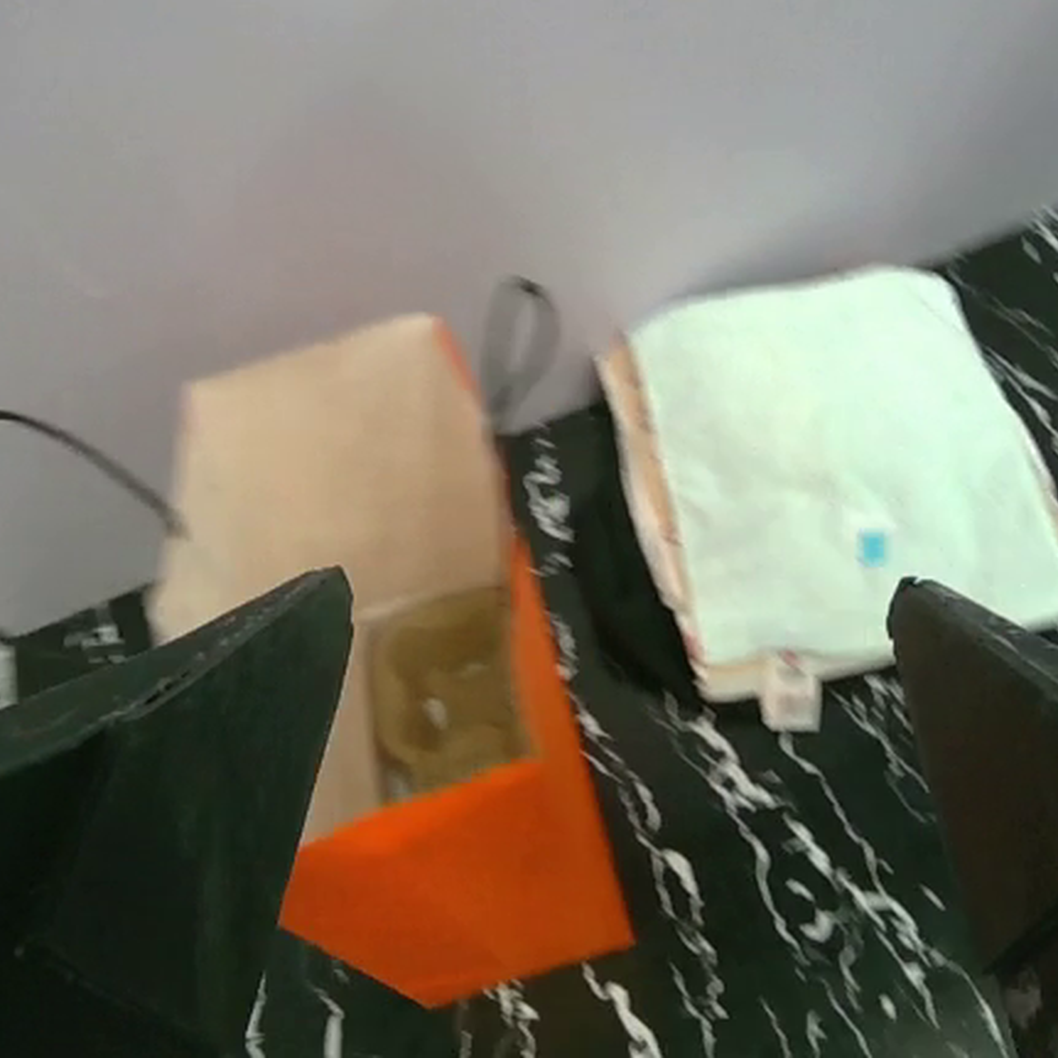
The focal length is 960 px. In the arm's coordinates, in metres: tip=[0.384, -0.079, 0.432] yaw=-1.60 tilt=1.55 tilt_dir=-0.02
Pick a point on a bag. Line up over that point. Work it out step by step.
Bag: pixel (450, 875)
Where the gripper would land: (705, 1050)
Error right in the image ≈ -0.083 m
Error up in the image ≈ 0.026 m
Image right, in the arm's axes = (cos(yaw), sin(yaw)) = (cos(-1.60), sin(-1.60)) = (-0.029, -1.000)
Image up, in the arm's axes = (-sin(yaw), cos(yaw)) = (1.000, -0.029)
Move = error right × image right + error up × image up = -0.083 × (-0.029, -1.000) + 0.026 × (1.000, -0.029) = (0.028, 0.082) m
Target = tip + move = (0.384, -0.079) + (0.028, 0.082) = (0.412, 0.003) m
Length of the move = √(0.028² + 0.082²) = 0.087 m
Lined up already (within 0.02 m)? 0.087 ≥ 0.02, so no
